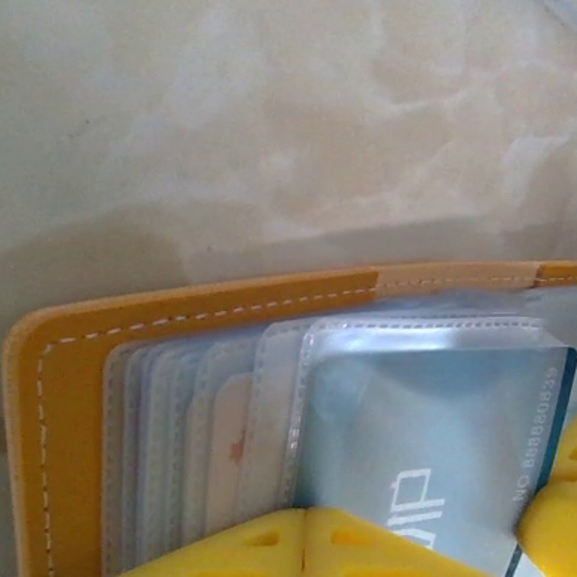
Q: To widen the gap between the pale card @ <220, 447> and the blue card @ <426, 462> by moving only the blue card @ <426, 462>, should it be shoved right or left in the image?
A: right
Q: If the image were rotated a full 360 degrees, which side would the blue card @ <426, 462> be on, left or right?
A: right
